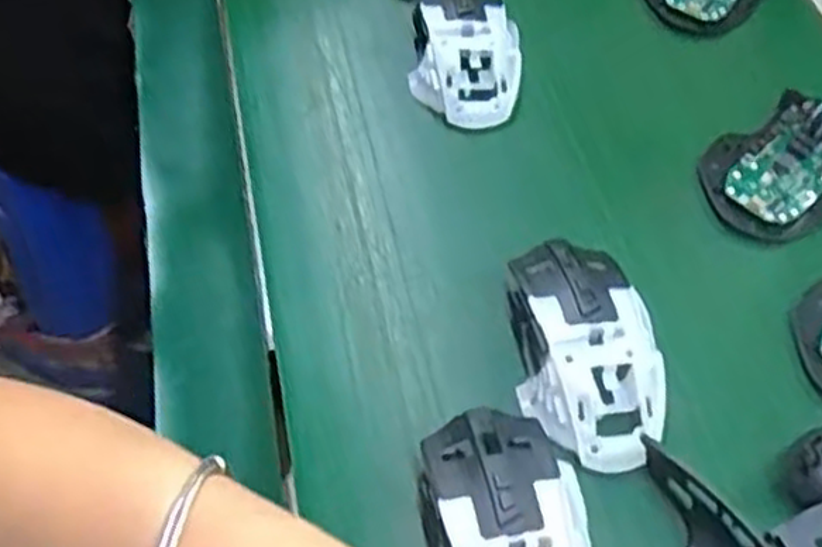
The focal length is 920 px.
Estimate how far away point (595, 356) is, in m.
0.420
